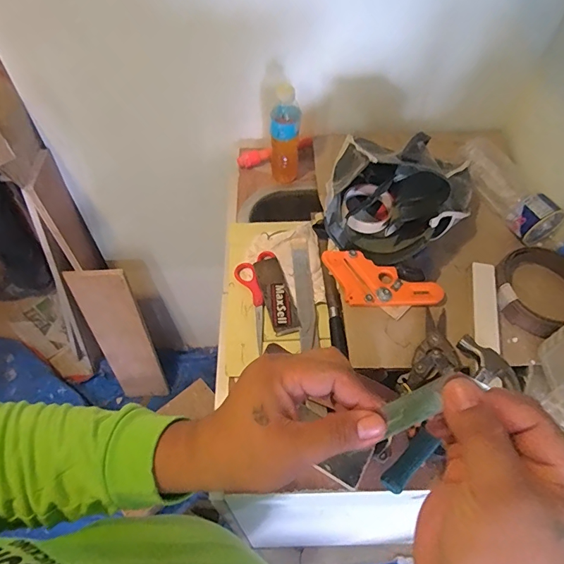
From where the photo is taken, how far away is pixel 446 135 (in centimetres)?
87.1

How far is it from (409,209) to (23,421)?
22.67 inches

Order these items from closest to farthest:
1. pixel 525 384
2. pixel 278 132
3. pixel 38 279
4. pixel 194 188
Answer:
pixel 525 384 < pixel 278 132 < pixel 194 188 < pixel 38 279

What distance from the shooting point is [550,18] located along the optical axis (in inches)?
28.64

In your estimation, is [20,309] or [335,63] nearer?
[335,63]

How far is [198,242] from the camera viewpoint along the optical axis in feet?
3.948

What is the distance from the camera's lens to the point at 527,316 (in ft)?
2.034

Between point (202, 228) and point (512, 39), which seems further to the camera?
point (202, 228)

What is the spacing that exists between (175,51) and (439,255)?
2.331 ft

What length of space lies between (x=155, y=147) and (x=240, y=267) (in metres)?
0.516

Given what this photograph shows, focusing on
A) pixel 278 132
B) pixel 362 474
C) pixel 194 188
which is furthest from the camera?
pixel 194 188

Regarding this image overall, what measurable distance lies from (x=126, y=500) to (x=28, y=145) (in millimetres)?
764

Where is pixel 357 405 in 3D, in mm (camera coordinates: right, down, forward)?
(47, 77, 260)

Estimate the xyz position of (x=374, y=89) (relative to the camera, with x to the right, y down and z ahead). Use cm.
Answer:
(18.1, -37.5, 83.4)

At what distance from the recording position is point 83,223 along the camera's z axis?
1.071 m

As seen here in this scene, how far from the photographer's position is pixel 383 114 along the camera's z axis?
85.9 centimetres

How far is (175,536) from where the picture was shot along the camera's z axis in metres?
0.314

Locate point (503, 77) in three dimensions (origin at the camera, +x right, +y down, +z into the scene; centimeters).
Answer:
(41.9, -38.6, 81.3)

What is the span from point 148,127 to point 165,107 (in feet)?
0.199

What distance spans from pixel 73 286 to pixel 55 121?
17.06 inches

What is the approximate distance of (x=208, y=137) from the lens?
3.548 feet

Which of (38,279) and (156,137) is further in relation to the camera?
(38,279)

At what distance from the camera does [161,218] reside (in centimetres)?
113.6
